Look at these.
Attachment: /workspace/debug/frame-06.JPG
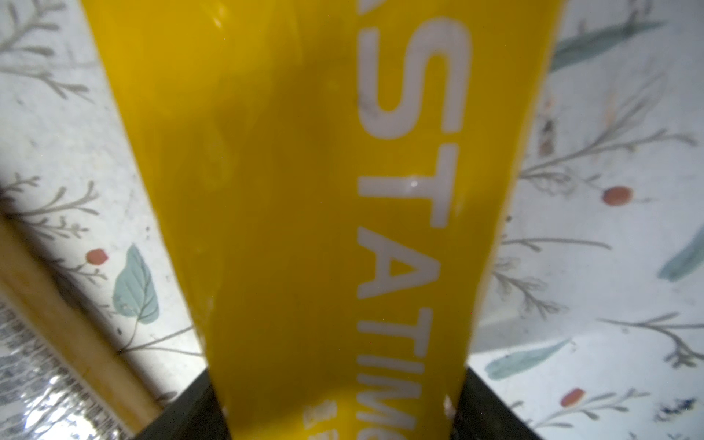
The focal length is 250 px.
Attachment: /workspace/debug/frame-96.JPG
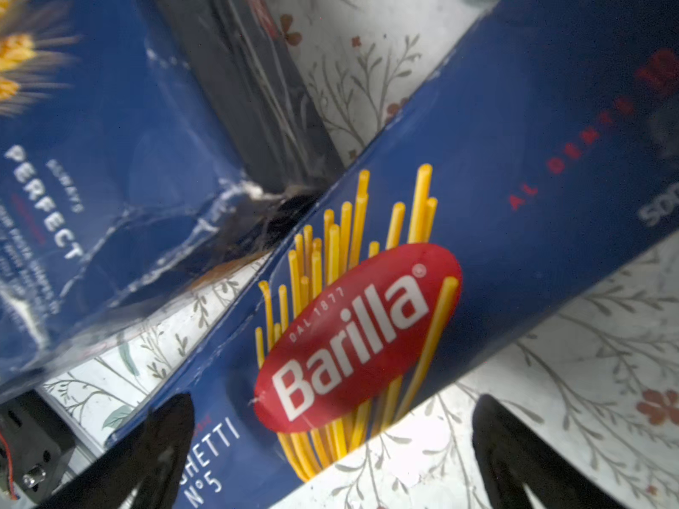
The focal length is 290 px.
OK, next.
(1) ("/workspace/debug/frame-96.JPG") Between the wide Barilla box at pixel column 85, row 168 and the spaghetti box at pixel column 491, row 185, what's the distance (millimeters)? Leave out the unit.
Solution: 93
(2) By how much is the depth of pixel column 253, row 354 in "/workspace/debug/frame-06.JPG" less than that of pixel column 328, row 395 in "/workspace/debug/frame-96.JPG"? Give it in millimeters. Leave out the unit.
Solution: 27
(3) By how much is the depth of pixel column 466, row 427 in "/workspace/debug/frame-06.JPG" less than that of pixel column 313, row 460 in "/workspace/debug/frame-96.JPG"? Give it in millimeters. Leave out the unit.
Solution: 36
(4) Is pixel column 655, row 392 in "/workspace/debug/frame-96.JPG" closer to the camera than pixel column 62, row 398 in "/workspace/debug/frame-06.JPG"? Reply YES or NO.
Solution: NO.
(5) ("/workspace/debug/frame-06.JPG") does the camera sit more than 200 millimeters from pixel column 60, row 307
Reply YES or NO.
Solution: NO.
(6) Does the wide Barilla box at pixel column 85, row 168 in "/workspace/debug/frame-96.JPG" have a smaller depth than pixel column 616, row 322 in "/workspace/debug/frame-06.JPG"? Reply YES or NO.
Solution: YES.
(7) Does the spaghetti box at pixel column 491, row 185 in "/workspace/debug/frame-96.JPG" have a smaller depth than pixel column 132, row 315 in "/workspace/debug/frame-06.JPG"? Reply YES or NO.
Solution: YES.
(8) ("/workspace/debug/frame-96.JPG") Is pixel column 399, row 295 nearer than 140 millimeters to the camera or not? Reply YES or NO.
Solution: YES.
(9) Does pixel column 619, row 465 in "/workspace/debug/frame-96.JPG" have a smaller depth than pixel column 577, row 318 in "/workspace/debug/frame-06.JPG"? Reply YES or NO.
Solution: NO.
